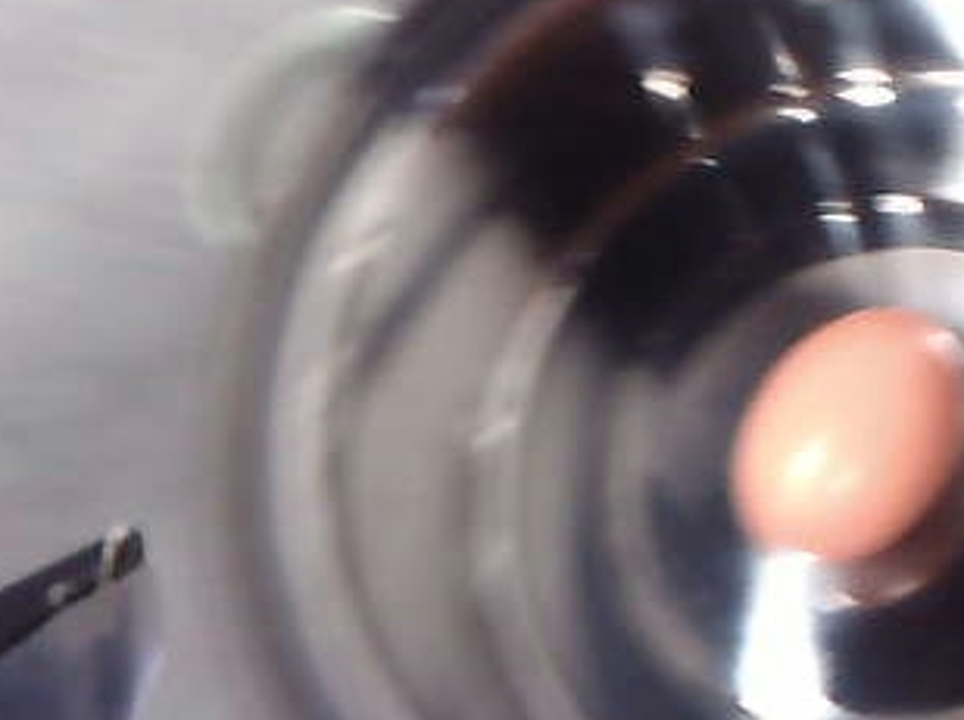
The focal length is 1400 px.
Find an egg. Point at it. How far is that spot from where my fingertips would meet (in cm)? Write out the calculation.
Where the fingertips would meet: at (650, 568), depth ≈ 13.4 cm
Egg: at (847, 437), depth ≈ 28.6 cm
Forward = object depth - fingertip depth = 28.6 - 13.4 = 15.2 cm
Right of the fingertips ≈ 4.0 cm
Down from the fingertips ≈ 0.3 cm
Total distance = √(forward² + right² + down²) = √(15.2² + 4.0² + 0.3²) = 15.7 cm
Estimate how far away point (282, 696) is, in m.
0.248
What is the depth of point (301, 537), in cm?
27.2
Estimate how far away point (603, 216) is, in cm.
34.8
